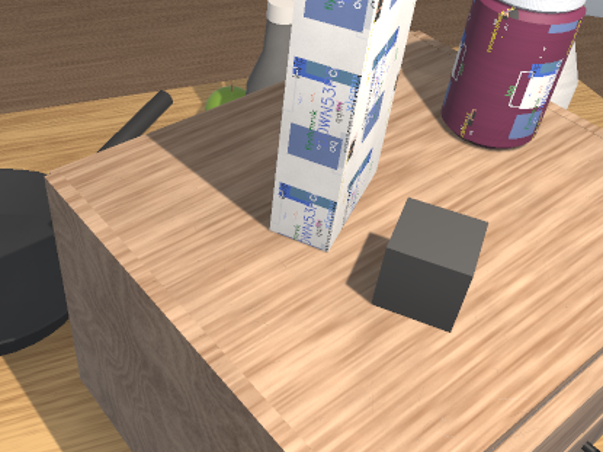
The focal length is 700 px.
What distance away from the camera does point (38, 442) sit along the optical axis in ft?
1.820

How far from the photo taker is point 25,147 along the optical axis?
0.826m

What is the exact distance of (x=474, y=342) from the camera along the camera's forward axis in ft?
1.269

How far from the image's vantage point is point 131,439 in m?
0.543

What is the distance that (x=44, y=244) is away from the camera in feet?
2.322

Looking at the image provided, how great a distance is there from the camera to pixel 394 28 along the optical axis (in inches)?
14.73

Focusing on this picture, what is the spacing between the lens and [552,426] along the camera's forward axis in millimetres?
369

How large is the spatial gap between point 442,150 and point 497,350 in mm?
177

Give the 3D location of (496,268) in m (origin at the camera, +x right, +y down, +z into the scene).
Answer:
(0.115, 0.025, 0.431)

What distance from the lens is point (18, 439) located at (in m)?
0.554

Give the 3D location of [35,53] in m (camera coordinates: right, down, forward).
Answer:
(-0.901, -0.588, 2.308)

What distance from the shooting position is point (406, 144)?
514mm

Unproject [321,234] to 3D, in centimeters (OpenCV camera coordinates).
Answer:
(1.2, 0.5, 41.6)

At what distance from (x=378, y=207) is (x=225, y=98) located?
0.432 meters
